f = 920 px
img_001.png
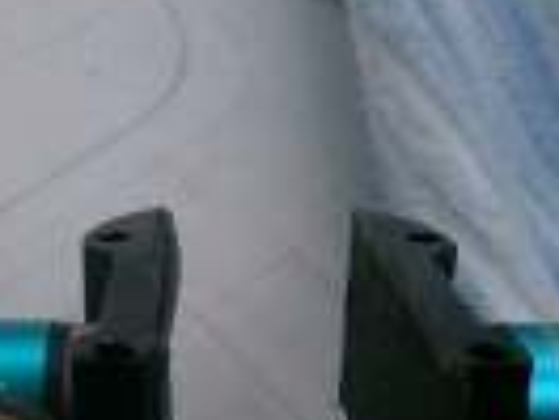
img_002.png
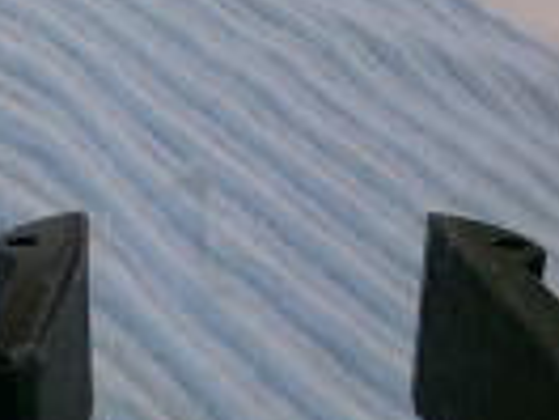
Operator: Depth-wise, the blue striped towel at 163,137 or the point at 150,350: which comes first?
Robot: point at 150,350
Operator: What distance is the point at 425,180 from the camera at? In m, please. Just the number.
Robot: 0.259
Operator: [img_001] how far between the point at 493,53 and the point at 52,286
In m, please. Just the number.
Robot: 0.086
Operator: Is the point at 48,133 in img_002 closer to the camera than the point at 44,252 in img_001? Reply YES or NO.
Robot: NO.
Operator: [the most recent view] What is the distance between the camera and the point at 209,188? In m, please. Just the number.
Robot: 0.222
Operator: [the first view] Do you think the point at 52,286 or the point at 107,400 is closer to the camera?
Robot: point at 107,400
